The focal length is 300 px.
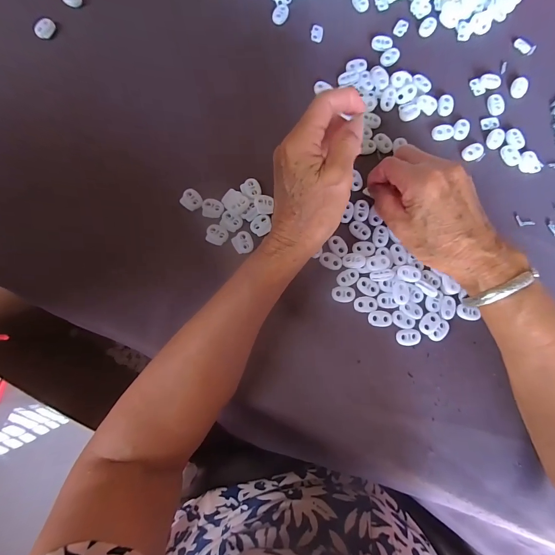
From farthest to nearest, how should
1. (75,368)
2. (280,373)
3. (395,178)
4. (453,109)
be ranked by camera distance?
(75,368) > (453,109) > (280,373) > (395,178)

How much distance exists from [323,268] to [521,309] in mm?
158

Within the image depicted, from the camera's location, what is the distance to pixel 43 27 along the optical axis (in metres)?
0.338

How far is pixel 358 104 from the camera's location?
0.239 m

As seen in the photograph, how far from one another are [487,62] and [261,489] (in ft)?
1.739

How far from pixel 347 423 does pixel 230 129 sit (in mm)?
359

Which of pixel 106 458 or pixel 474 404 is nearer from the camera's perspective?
pixel 106 458

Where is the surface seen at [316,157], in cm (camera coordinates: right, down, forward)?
(2.8, -8.7, 22.0)

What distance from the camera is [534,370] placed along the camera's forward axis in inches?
8.93

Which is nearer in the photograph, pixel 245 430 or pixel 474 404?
pixel 474 404

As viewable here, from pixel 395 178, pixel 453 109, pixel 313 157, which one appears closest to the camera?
pixel 313 157

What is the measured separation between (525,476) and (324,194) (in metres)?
0.313

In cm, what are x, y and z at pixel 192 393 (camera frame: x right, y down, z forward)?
(-6.4, 8.8, 23.0)

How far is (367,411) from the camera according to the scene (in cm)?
29.0

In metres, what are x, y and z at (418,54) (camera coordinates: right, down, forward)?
(0.158, -0.250, 0.343)

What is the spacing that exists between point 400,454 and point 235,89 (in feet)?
1.439

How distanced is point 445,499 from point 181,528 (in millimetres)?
277

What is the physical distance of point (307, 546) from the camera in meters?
0.274

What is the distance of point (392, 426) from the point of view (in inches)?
11.31

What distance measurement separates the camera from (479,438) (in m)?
0.282

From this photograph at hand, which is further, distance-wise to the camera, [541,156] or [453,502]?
[541,156]

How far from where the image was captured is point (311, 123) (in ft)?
0.726

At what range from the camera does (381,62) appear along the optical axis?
336 millimetres
